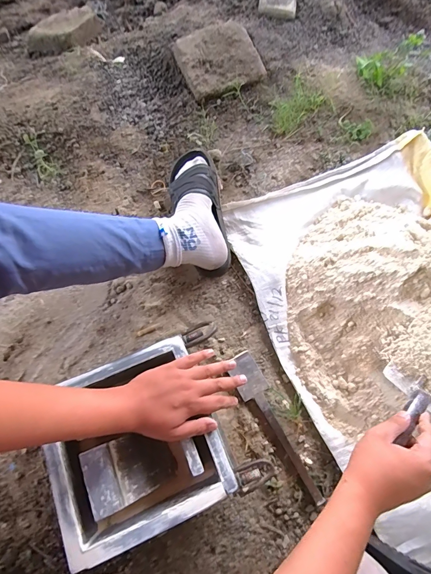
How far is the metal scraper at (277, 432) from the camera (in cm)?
58.9
